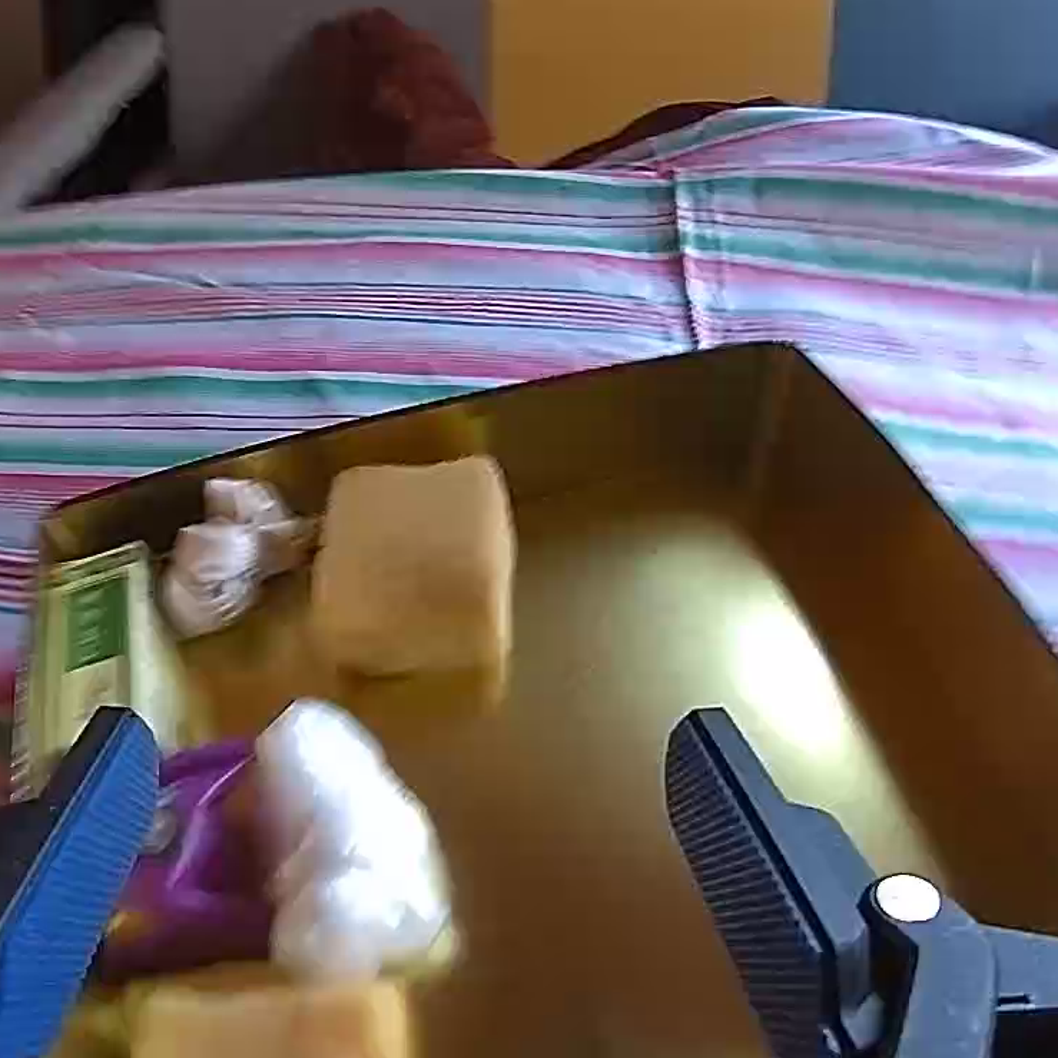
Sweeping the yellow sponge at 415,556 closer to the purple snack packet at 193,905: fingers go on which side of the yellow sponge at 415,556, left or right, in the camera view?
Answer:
right
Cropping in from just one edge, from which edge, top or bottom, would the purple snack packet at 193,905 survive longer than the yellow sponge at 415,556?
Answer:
top
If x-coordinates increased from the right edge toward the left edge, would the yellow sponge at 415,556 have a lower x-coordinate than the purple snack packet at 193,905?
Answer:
yes
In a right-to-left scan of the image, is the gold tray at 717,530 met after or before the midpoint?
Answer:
before
